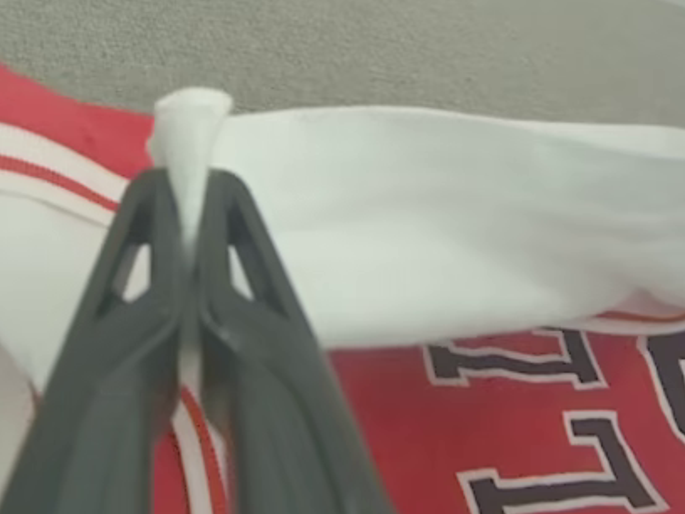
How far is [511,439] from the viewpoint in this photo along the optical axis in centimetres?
22.2

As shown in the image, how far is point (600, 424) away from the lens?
0.243 metres

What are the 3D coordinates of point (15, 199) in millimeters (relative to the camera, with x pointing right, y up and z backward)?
(-66, 11, -158)

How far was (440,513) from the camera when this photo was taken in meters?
0.197

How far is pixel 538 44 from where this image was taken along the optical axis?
42.7 cm

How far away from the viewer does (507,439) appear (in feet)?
0.728

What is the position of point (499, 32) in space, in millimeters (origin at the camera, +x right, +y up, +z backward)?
(74, 109, -409)

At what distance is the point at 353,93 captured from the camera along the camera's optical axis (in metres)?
0.294

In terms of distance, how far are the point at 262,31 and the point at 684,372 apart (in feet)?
0.565

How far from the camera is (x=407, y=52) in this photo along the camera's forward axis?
33.9 cm

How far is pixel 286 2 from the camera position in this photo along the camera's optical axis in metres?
0.313

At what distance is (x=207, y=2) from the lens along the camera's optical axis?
0.920 feet

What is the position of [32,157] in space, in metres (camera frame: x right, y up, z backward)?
(-0.065, 0.021, -0.165)
